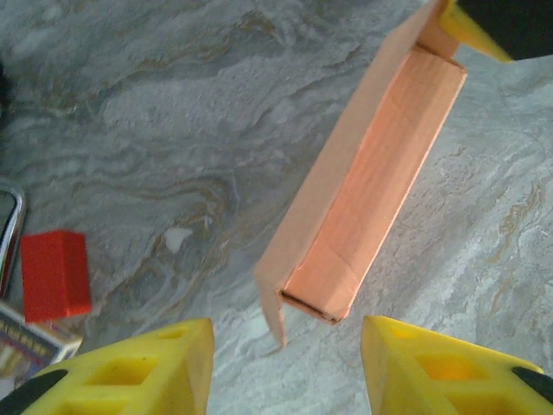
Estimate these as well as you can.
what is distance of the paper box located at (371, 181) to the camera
~164 mm
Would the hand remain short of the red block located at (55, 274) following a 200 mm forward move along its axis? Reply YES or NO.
NO
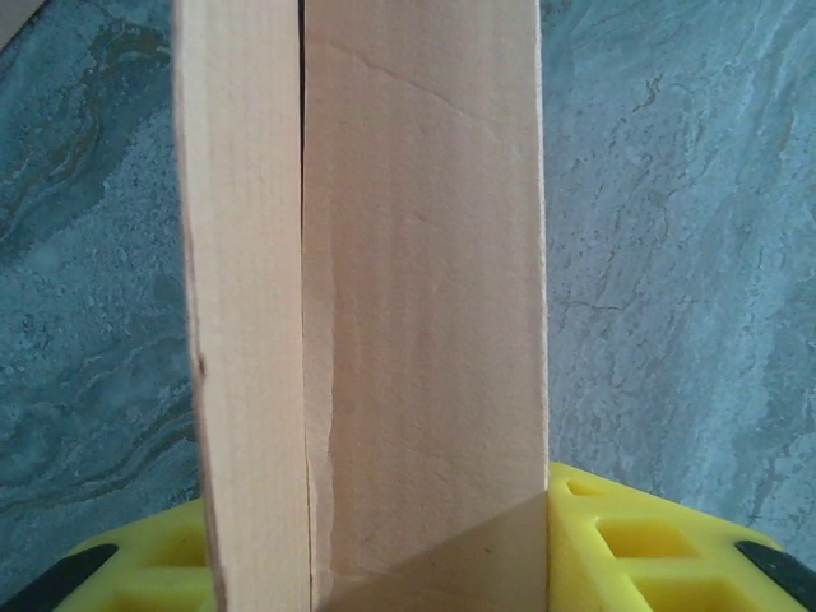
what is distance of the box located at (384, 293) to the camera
~73 mm
